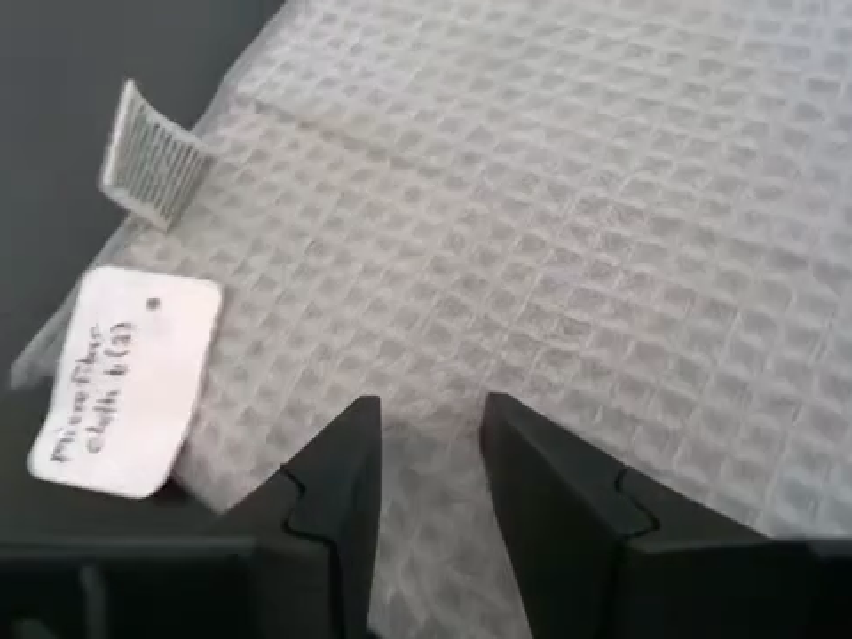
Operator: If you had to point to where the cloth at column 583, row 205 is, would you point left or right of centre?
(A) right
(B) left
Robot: A
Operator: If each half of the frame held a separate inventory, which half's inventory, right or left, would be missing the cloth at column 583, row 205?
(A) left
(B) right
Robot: A
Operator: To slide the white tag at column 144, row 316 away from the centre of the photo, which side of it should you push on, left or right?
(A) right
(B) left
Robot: A
